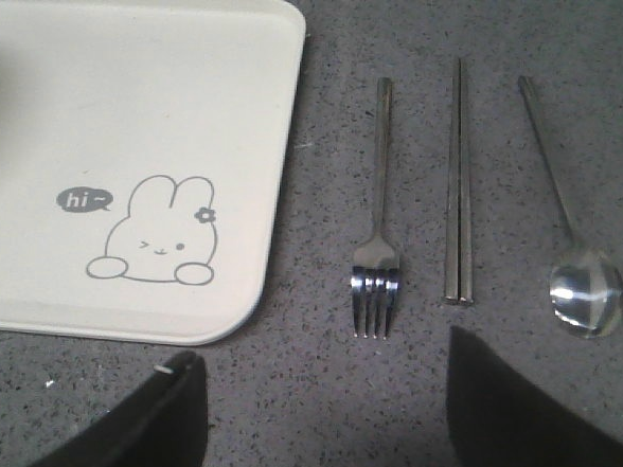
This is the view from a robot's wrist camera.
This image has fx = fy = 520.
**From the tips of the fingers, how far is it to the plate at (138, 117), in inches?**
Something like 10.8 inches.

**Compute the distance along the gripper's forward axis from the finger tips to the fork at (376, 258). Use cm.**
The fork at (376, 258) is 15.7 centimetres ahead.

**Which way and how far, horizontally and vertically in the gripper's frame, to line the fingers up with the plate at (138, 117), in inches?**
The in-plane displacement from the gripper axis to the plate at (138, 117) amounts to 4.8 inches to the left and 1.1 inches up.

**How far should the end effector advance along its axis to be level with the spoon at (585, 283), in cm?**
14.8 centimetres forward.

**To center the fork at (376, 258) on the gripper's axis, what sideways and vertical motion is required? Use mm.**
The alignment correction needed for the fork at (376, 258) in the end effector's frame is 26 millimetres to the right and 34 millimetres down.

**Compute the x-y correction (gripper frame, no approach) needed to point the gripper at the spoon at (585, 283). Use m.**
To line the gripper up with the spoon at (585, 283) in its own frame, it should move 0.132 metres to the right and 0.044 metres down.

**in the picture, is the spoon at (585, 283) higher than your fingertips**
Yes.

